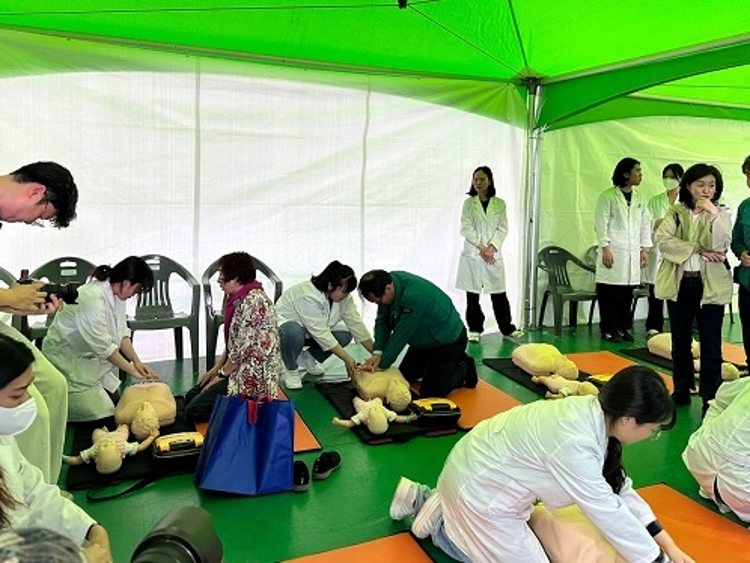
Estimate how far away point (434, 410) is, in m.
3.518
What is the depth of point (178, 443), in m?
2.912
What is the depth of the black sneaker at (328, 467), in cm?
294.1
